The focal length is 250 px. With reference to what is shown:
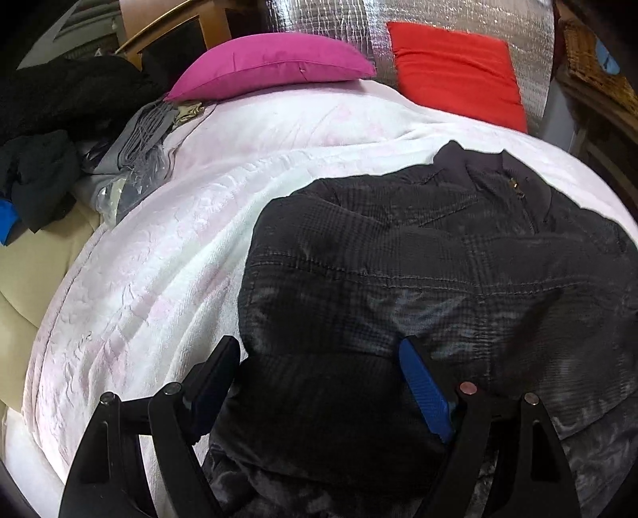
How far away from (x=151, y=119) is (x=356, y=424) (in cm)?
57.9

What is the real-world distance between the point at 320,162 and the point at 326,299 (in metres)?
0.231

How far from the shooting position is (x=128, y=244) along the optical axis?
277 millimetres

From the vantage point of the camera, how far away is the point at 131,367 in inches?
6.03

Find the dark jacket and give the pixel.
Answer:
(399,279)

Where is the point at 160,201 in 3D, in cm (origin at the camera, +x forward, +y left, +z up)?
(33.9, 26.6, 12.2)

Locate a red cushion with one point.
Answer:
(459, 72)

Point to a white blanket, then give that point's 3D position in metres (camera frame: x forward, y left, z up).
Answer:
(168, 255), at (0.229, 0.161, 0.019)

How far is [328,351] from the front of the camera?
0.120 metres

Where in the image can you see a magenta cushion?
(271,64)

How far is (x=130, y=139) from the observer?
306 millimetres

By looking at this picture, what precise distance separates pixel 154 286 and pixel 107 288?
4.41 inches

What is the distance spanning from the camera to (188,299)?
0.182 meters

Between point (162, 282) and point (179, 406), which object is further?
point (162, 282)

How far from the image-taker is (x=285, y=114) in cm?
35.6

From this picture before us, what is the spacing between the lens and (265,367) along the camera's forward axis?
4.47 inches

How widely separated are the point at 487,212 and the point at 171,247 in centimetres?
32.3

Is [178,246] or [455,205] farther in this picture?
[178,246]

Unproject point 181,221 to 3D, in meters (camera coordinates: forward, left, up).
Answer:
(0.268, 0.170, 0.065)

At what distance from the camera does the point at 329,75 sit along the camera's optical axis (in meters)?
0.307

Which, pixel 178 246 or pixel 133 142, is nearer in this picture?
pixel 178 246
